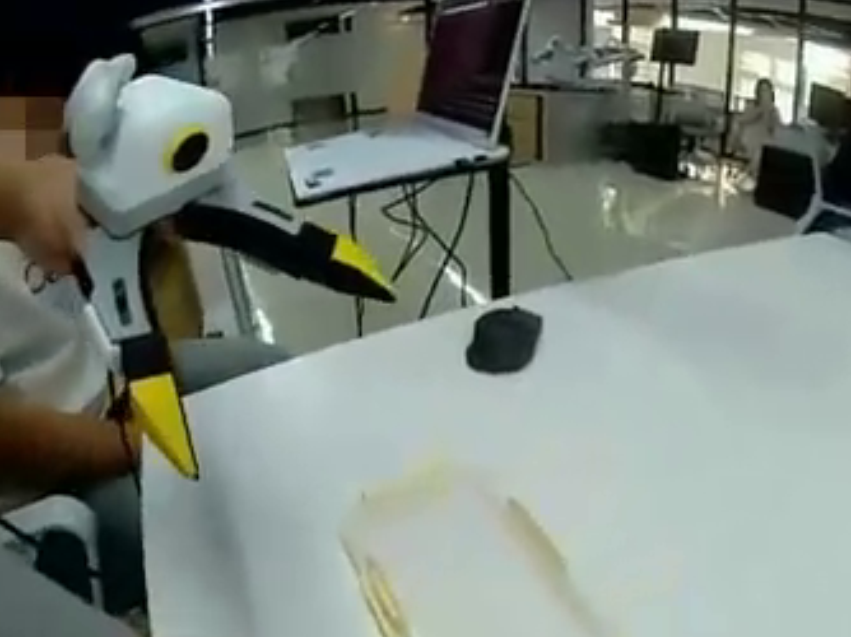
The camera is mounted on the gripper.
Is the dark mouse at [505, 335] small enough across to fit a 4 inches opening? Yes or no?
Yes.
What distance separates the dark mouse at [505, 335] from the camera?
Around 19.4 inches.
